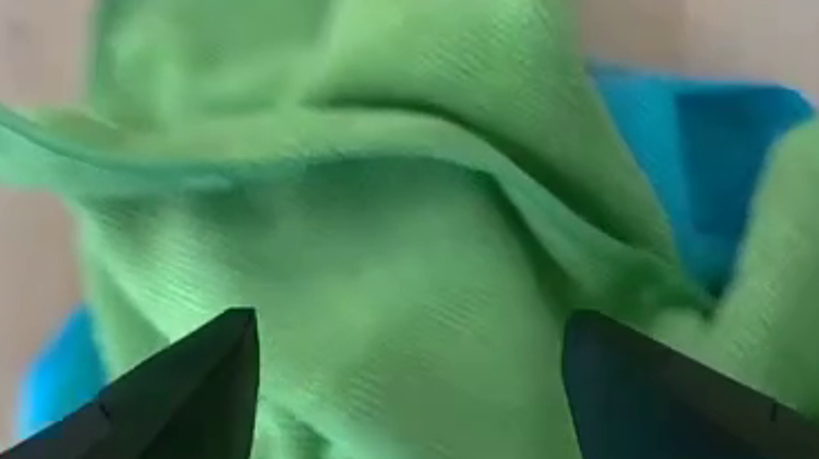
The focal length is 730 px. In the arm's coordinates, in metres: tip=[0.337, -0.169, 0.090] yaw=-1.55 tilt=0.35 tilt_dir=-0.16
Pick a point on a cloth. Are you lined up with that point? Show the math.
Cloth: at (397, 191)
Spot straight below the gripper: (392, 315)
Error right in the image ≈ 0.003 m
Error up in the image ≈ 0.025 m
Image right, in the arm's axes = (cos(yaw), sin(yaw)) = (cos(-1.55), sin(-1.55)) = (0.021, -1.000)
Image up, in the arm's axes = (-sin(yaw), cos(yaw)) = (1.000, 0.021)
Move = error right · image right + error up · image up = 0.003 · (0.021, -1.000) + 0.025 · (1.000, 0.021) = (0.025, -0.002) m
Goal = tip + move = (0.337, -0.169) + (0.025, -0.002) = (0.362, -0.171) m
Length of the move = √(0.025² + (-0.002)²) = 0.025 m
Lined up (within 0.02 m)? 0.025 ≥ 0.02, so no
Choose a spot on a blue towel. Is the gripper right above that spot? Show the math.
Blue towel: at (699, 126)
Spot straight below the gripper: (392, 315)
Error right in the image ≈ 0.085 m
Error up in the image ≈ 0.043 m
Image right, in the arm's axes = (cos(yaw), sin(yaw)) = (cos(-1.55), sin(-1.55)) = (0.021, -1.000)
Image up, in the arm's axes = (-sin(yaw), cos(yaw)) = (1.000, 0.021)
Move = error right · image right + error up · image up = 0.085 · (0.021, -1.000) + 0.043 · (1.000, 0.021) = (0.045, -0.084) m
Goal = tip + move = (0.337, -0.169) + (0.045, -0.084) = (0.382, -0.253) m
Length of the move = √(0.045² + (-0.084)²) = 0.095 m
Lined up (within 0.02 m)? 0.095 ≥ 0.02, so no
